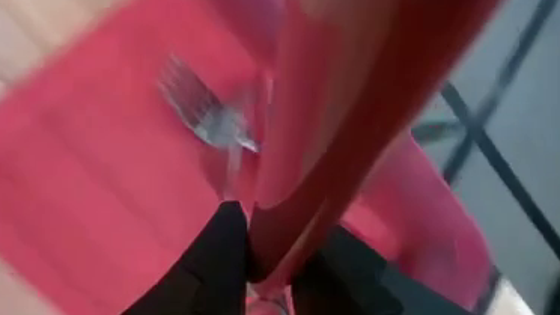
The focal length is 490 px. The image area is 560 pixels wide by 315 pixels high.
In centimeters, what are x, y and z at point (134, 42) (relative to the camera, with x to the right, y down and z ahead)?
(-8.1, -6.4, 26.3)

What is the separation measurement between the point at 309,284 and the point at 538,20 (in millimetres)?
2293

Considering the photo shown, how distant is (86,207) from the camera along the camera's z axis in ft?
0.799

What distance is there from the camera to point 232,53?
0.968 ft

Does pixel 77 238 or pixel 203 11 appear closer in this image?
pixel 77 238

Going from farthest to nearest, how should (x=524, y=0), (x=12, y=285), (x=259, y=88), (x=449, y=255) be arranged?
(x=524, y=0) > (x=449, y=255) > (x=259, y=88) > (x=12, y=285)

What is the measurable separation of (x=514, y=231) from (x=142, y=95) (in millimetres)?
1847

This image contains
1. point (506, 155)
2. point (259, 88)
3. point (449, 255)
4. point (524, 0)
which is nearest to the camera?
point (259, 88)

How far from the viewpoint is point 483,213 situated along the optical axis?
176.6 centimetres

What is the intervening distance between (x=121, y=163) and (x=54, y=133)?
37 millimetres

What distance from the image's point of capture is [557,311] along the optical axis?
1.943m

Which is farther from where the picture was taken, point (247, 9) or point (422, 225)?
point (422, 225)

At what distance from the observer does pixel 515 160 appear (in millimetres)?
1893

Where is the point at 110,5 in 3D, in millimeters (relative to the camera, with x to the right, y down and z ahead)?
(-94, -84, 260)

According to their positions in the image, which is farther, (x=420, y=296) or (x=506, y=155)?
(x=506, y=155)

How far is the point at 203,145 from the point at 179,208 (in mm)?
39

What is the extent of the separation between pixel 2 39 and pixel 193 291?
0.714 ft

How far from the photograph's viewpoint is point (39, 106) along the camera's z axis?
0.234 m

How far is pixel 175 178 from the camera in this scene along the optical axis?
27.0 centimetres

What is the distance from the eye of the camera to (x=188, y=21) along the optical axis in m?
0.283

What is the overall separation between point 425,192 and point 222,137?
130 millimetres

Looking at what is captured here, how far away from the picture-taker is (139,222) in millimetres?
258

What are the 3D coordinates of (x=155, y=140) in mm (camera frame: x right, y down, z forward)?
(-69, -9, 266)
